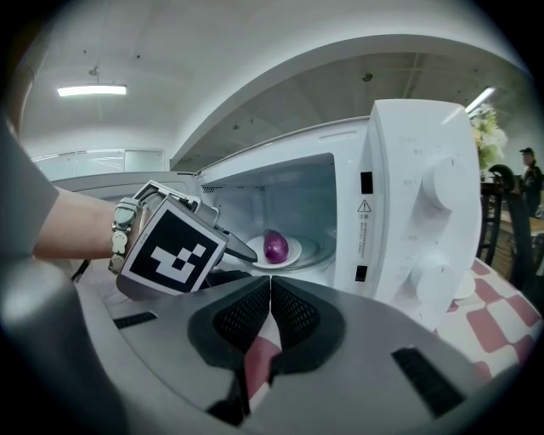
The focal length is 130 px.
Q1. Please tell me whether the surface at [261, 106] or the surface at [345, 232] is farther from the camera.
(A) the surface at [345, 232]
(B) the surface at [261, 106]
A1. B

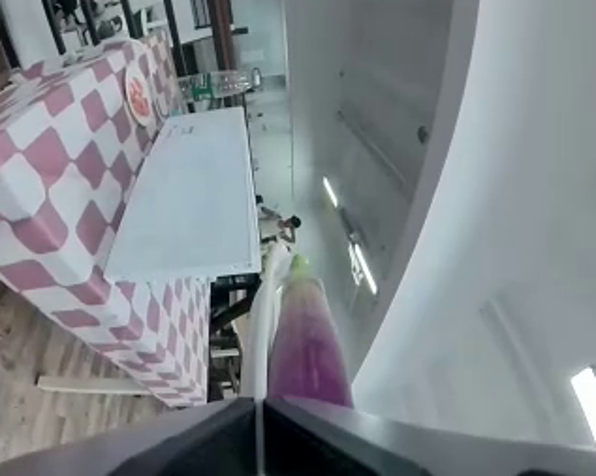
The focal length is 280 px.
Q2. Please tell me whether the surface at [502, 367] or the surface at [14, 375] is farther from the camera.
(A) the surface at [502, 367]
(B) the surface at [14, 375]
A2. A

